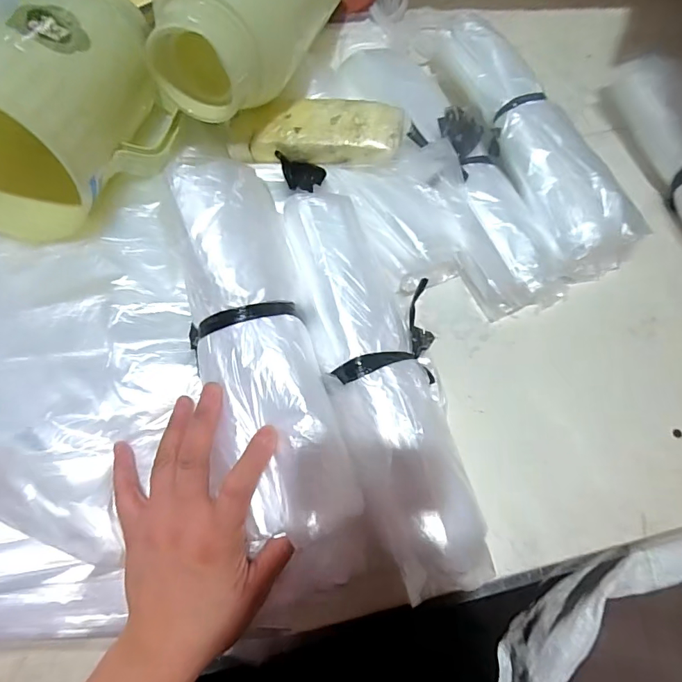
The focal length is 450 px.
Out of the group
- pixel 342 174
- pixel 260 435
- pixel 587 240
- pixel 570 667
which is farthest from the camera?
pixel 342 174

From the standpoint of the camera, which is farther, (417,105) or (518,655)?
(417,105)

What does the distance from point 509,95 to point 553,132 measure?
0.070 m

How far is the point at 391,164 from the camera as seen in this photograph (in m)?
0.431

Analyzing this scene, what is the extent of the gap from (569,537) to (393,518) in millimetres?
155

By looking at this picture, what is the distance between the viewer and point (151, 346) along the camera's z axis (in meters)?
0.361

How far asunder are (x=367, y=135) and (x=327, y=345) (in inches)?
8.47

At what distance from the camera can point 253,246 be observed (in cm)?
34.9

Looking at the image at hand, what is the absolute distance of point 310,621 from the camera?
0.330m

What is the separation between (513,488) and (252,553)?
0.215 metres

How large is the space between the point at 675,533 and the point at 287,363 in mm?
340

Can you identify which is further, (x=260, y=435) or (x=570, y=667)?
(x=570, y=667)

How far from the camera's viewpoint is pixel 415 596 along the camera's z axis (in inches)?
12.05

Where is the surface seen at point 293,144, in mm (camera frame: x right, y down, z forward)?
(-46, -190, 434)

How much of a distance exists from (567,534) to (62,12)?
577mm

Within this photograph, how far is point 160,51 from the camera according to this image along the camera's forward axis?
36.3cm

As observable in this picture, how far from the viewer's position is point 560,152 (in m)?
0.425

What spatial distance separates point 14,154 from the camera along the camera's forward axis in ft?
1.253

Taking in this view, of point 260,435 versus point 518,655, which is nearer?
point 260,435

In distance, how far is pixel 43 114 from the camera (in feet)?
1.026

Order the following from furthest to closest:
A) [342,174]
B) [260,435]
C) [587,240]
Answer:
1. [342,174]
2. [587,240]
3. [260,435]

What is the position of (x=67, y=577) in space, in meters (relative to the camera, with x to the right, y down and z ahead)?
(-0.188, 0.163, 0.309)

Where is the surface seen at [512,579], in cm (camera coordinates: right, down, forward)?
(12.9, 18.0, 33.8)
